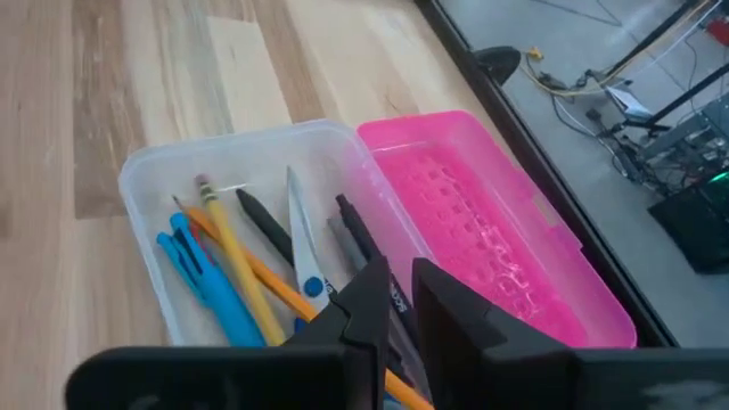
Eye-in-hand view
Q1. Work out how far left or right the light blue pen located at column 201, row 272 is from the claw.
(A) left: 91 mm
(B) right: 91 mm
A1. (A)

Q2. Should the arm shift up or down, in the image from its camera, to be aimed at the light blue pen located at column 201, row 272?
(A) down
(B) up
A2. (A)

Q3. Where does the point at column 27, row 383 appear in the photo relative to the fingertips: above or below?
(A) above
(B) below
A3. (B)

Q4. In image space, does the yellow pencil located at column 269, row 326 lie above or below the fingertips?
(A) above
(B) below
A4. (B)

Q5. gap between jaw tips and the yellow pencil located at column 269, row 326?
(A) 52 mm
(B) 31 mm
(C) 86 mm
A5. (C)

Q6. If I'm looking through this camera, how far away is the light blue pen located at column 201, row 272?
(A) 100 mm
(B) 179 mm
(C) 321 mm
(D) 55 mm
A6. (B)

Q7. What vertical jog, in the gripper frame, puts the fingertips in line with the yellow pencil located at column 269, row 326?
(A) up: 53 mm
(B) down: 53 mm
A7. (B)

